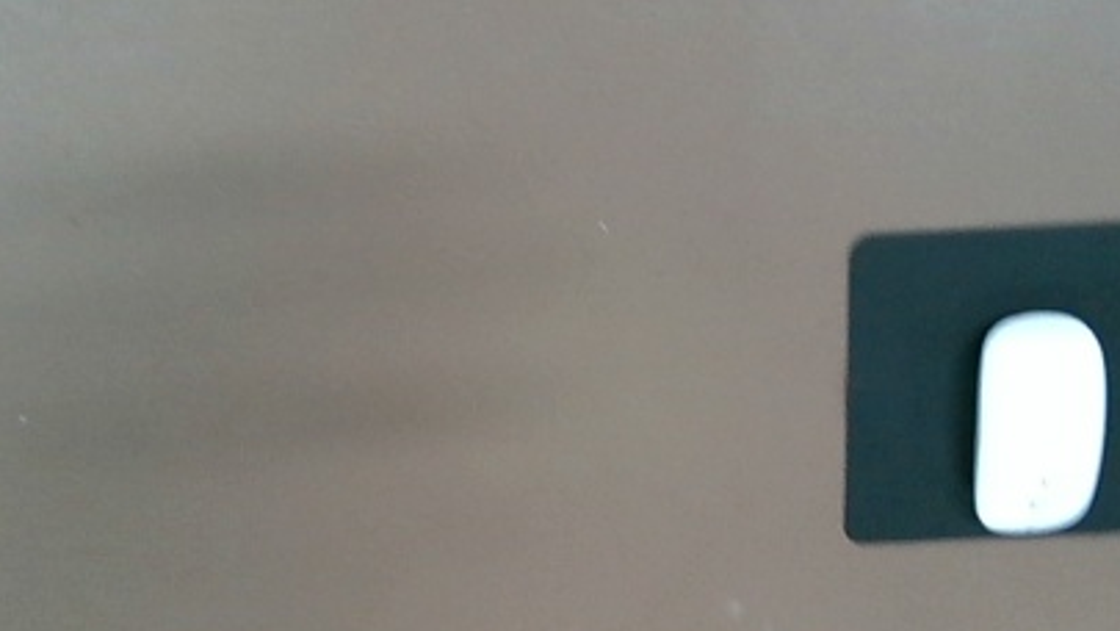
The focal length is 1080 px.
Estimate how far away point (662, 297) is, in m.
0.513
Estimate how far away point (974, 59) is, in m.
0.474
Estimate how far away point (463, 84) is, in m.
0.483
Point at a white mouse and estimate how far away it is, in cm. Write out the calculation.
Position in the image: (1043, 366)
Endpoints: (977, 420), (1104, 426)
Apparent size = sqrt((1104 - 977)**2 + (426 - 420)**2) = 127 px
True size ~ 6.1 cm
Distance = focal length * true size / apparent size = 1080 * 6.1 / 127 = 51.9 cm
